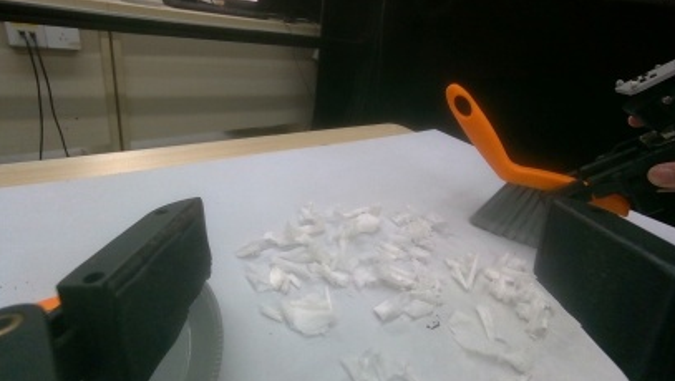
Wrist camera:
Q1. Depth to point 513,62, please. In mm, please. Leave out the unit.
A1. 1214

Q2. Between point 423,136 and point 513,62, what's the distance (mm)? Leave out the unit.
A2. 781

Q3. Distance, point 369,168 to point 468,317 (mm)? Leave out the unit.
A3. 259

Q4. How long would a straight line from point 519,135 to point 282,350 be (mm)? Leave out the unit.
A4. 1229

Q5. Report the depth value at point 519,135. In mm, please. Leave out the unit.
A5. 1219

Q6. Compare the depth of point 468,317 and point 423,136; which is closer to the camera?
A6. point 468,317

